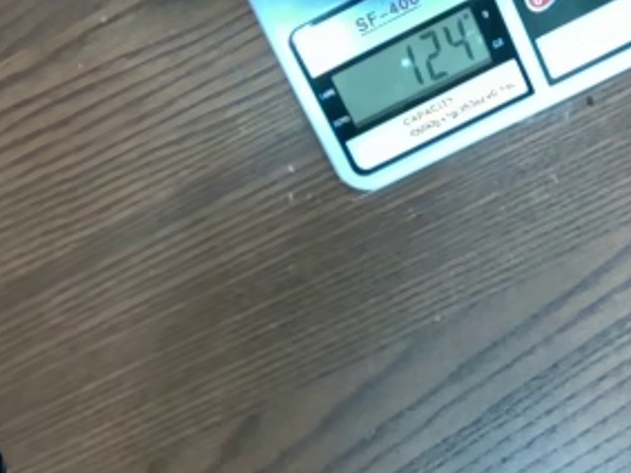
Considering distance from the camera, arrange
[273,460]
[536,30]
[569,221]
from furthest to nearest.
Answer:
[273,460]
[569,221]
[536,30]

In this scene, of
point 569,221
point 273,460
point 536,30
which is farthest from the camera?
point 273,460

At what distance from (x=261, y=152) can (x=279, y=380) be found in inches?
3.58

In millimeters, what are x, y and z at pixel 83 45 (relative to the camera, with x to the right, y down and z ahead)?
(-86, -71, 275)

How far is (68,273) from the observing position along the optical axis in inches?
11.55

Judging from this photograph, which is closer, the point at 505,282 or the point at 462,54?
the point at 462,54

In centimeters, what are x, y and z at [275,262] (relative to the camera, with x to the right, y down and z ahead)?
(-1.5, 1.0, 28.4)

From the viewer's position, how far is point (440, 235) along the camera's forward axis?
0.902 feet

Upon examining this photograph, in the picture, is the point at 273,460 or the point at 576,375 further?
the point at 273,460

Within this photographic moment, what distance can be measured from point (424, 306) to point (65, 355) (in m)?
0.146

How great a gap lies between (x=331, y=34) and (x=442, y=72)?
4.0 centimetres

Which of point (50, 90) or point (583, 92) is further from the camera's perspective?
point (50, 90)

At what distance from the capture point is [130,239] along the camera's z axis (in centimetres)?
28.8

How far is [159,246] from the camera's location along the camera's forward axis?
28.7cm

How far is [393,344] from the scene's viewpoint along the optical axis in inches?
11.24

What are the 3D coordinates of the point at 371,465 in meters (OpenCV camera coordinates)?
(0.023, 0.093, 0.296)

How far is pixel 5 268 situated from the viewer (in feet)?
0.970

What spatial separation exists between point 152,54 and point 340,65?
0.074 meters

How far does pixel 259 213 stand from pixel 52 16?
0.347ft

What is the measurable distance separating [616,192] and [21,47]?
0.756 feet

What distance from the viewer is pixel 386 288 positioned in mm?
281

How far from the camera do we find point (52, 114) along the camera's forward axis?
0.282m

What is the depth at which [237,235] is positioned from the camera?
0.283m
